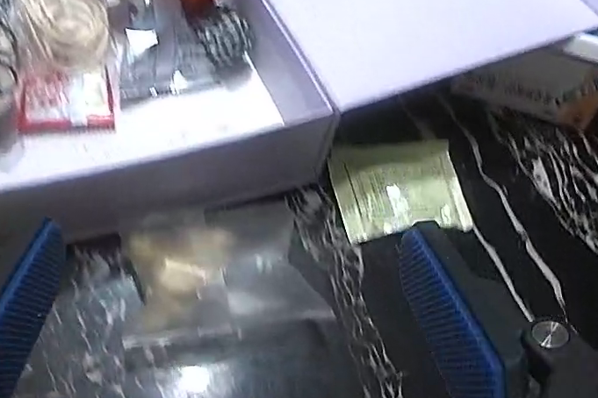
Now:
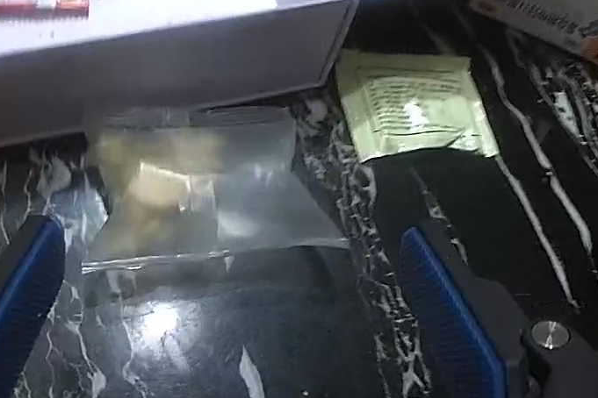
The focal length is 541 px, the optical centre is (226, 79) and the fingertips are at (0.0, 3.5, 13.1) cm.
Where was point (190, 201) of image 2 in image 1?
[205, 289]
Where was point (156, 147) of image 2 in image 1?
[177, 244]
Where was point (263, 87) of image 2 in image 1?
[265, 184]
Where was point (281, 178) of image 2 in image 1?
[279, 266]
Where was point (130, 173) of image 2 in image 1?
[157, 266]
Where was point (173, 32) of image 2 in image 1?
[188, 152]
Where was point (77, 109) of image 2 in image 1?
[111, 213]
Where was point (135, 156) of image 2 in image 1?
[161, 251]
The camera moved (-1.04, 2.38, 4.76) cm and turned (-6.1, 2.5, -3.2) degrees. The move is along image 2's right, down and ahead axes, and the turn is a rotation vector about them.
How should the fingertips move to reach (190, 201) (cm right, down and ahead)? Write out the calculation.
Match in image 1: (205, 289)
Lens distortion: too large to triangulate
Depth by eye ≈ 18.1 cm
Right of the camera = (x - centre x) · depth / focal length = (190 - 226) · 18.1 / 541 = -1.2 cm
Down from the camera = (y - centre y) · depth / focal length = (201 - 79) · 18.1 / 541 = 4.1 cm
Offset = (right, down, depth) - fingertips = (-1.2, 4.1, 18.1) - (0.0, 3.5, 13.1) = (-1.2, 0.6, 5.0) cm
Would closing now pinch that exact spot? no
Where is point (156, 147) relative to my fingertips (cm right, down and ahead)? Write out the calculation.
Match in image 1: (177, 244)
Lens distortion: too large to triangulate
Depth by eye ≈ 20.6 cm
Right of the camera = (x - centre x) · depth / focal length = (156 - 226) · 20.6 / 541 = -2.7 cm
Down from the camera = (y - centre y) · depth / focal length = (147 - 79) · 20.6 / 541 = 2.6 cm
Offset = (right, down, depth) - fingertips = (-2.7, 2.6, 20.6) - (0.0, 3.5, 13.1) = (-2.7, -0.9, 7.5) cm
Would closing now pinch that exact spot? no
